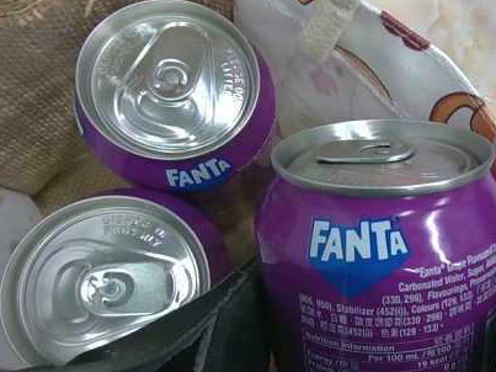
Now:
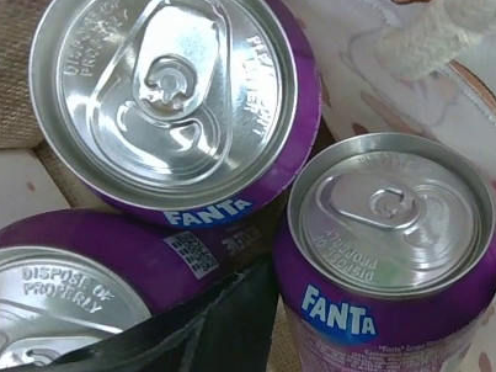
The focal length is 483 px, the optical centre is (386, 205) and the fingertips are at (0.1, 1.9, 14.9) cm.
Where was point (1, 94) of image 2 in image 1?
[25, 128]
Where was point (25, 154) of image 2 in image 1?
[26, 197]
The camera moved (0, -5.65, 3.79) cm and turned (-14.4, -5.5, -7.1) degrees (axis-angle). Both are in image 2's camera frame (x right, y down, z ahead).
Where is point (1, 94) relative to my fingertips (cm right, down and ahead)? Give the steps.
In image 1: (25, 128)
Lens distortion: small
Corrected for the turn = (25, 128) rotated by (14.4, 5.5, 7.1) degrees = (86, -38)
Disparity in y = -38 − 94 = -132 px
Pixels from centre = -38 − 205 = -243 px
Depth = (focal length × move down − pixels from centre × move ahead) / disparity = (483 × (-5.65) − (-243) × 3.79) / (-132) = (-2728.95 − (-920.97)) / (-132) = -1807.98 / (-132) = 13.7 cm
Right of the camera ≈ -11.1 cm
Down from the camera ≈ -3.2 cm
Offset = (right, down, depth) − fingertips = (-11.1, -3.2, 13.7) − (0.1, 1.9, 14.9) = (-11.2, -5.1, -1.2) cm
Would closing now pinch that exact spot? no
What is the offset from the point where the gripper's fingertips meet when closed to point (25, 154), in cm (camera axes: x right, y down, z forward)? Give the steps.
In image 1: (26, 197)
Lens distortion: small
Corrected for the turn = (26, 197) rotated by (14.4, 5.5, 7.1) degrees = (90, 35)
Disparity in y = 35 − 154 = -119 px
Pixels from centre = 35 − 205 = -170 px
Depth = (focal length × move down − pixels from centre × move ahead) / disparity = (483 × (-5.65) − (-170) × 3.79) / (-119) = (-2728.95 − (-644.3)) / (-119) = -2084.65 / (-119) = 17.5 cm
Right of the camera ≈ -13.3 cm
Down from the camera ≈ -1.9 cm
Offset = (right, down, depth) − fingertips = (-13.3, -1.9, 17.5) − (0.1, 1.9, 14.9) = (-13.4, -3.8, 2.6) cm
Would closing now pinch that exact spot? no
